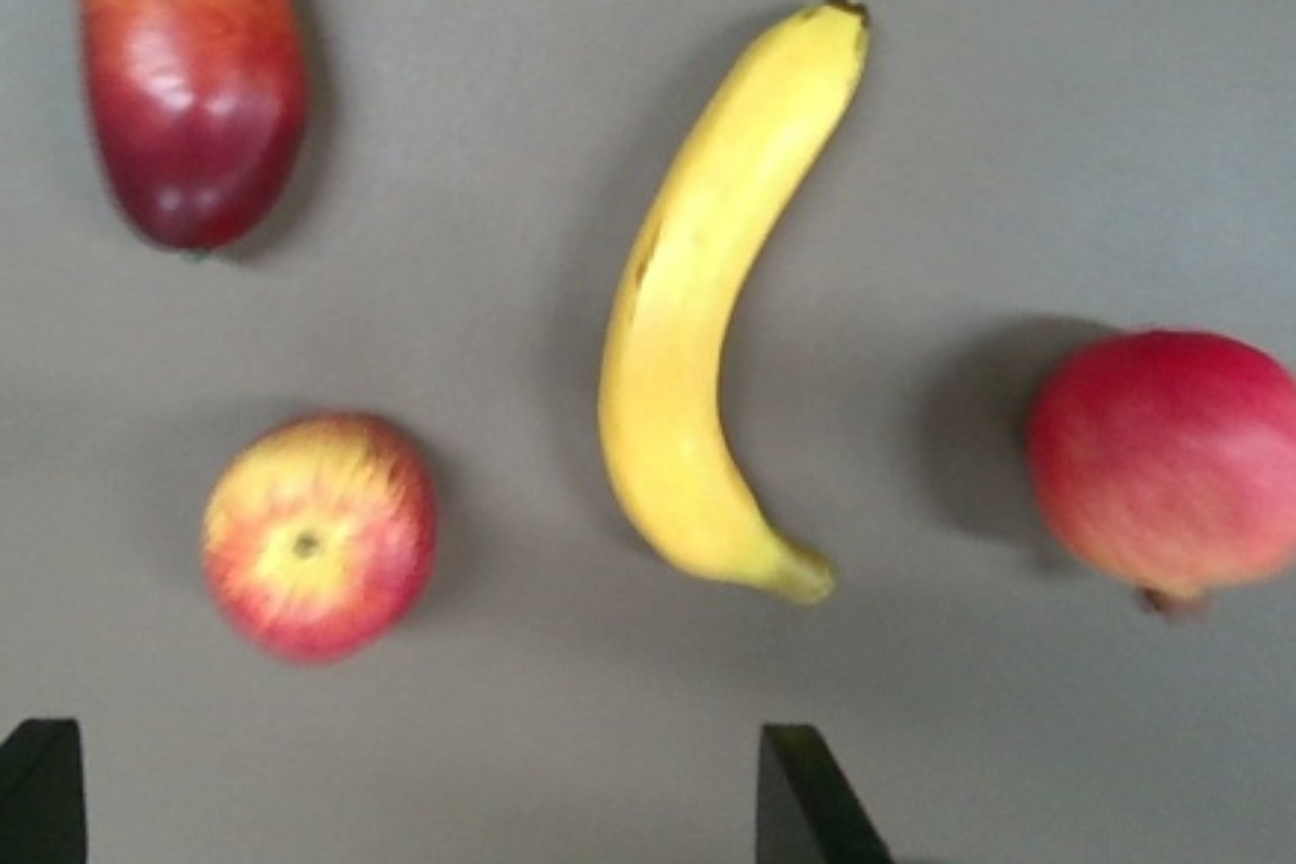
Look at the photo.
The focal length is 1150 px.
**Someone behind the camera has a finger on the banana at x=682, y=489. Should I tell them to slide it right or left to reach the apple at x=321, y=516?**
left

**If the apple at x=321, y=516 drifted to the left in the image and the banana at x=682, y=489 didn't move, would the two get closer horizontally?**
no

